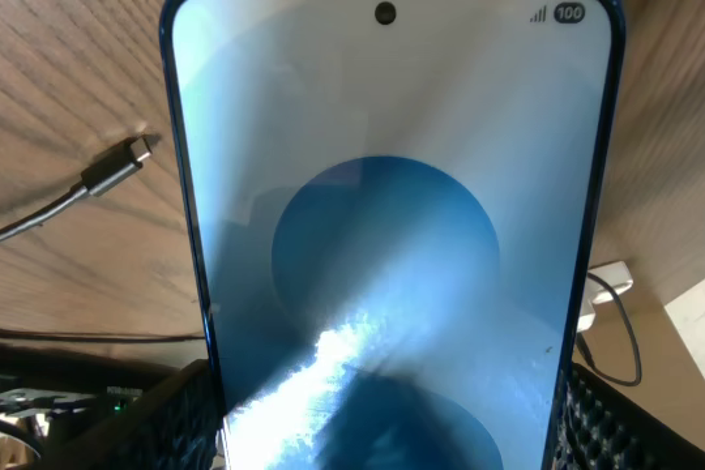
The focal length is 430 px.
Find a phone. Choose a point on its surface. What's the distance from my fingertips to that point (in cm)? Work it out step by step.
Where the fingertips would meet: pixel (388, 385), depth ≈ 9.5 cm
Phone: pixel (393, 123), depth ≈ 7.2 cm
Forward = object depth - fingertip depth = 7.2 - 9.5 = -2.3 cm
Right of the fingertips ≈ 0.1 cm
Down from the fingertips ≈ -5.3 cm
Distance = sqrt(forward^2 + right^2 + down^2) = sqrt((-2.3)^2 + 0.1^2 + (-5.3)^2) = 5.8 cm
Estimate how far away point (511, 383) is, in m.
0.09
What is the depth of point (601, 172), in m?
0.07
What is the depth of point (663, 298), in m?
0.76
